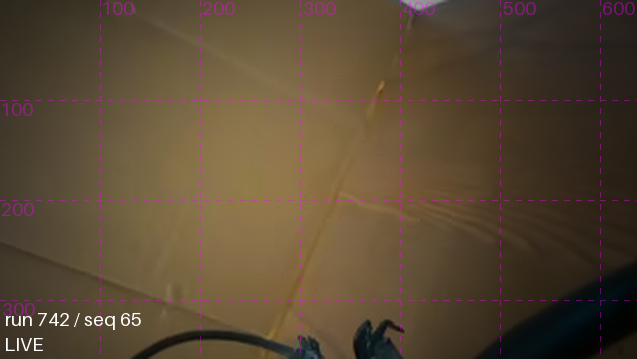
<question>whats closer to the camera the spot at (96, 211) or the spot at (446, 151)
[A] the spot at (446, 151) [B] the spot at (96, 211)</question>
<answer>[A]</answer>
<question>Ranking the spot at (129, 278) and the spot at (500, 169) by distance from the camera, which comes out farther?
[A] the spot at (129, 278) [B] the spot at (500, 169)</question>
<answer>[A]</answer>
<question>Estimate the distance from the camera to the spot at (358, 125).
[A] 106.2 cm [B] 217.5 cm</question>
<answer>[A]</answer>
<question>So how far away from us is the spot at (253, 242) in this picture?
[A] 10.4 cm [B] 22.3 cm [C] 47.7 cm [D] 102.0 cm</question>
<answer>[D]</answer>
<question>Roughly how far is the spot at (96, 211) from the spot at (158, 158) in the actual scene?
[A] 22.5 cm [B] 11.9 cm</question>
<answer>[B]</answer>
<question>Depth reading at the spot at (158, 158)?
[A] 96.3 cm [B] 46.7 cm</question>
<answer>[A]</answer>
